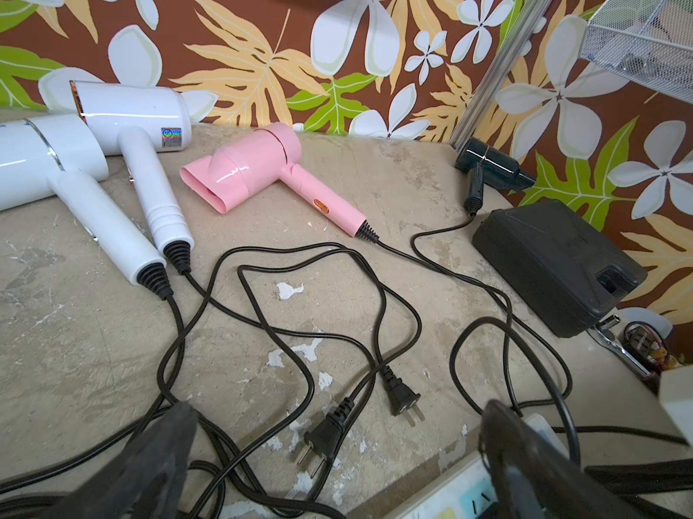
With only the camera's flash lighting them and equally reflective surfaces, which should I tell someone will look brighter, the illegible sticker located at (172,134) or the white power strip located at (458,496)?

the white power strip

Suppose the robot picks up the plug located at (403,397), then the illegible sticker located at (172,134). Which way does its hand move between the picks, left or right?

left

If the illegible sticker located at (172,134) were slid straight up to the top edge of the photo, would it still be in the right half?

no

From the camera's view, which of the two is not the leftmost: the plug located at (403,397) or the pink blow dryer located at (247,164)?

the plug

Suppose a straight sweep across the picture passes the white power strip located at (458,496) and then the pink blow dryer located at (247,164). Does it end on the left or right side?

left

